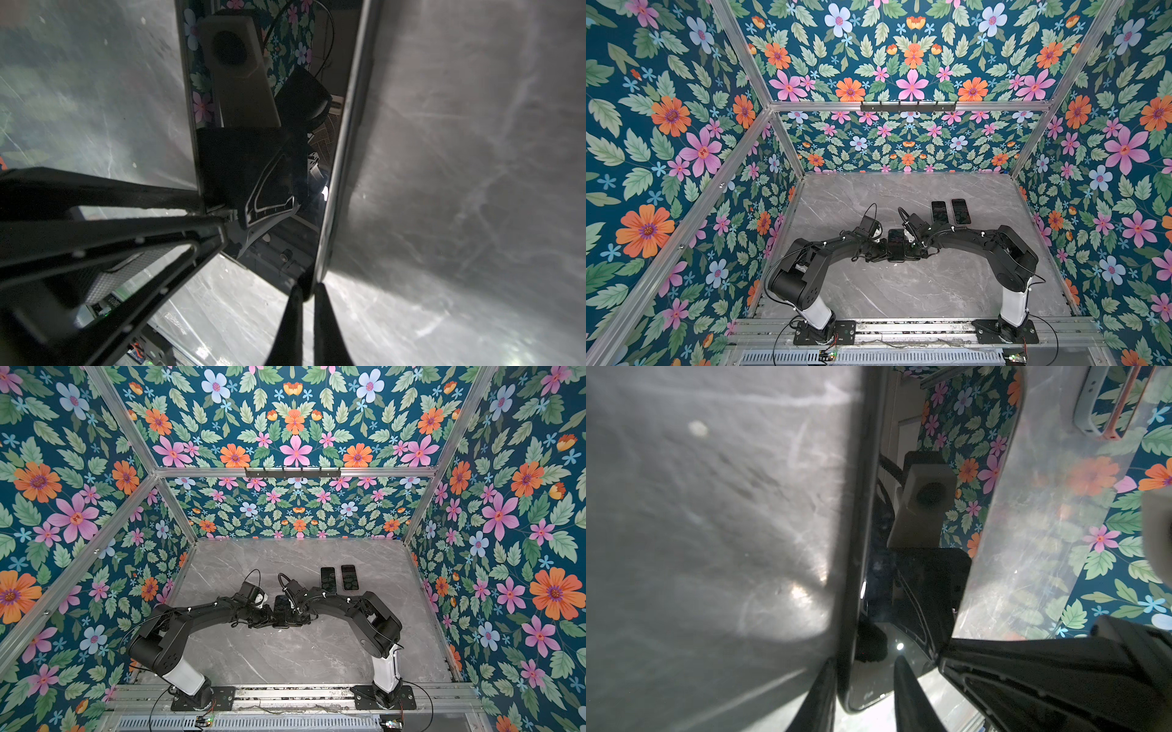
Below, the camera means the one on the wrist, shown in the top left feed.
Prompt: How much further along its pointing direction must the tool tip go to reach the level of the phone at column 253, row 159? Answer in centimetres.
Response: Around 2.5 centimetres.

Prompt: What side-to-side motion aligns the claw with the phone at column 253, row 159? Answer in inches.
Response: Left: 0.9 inches.

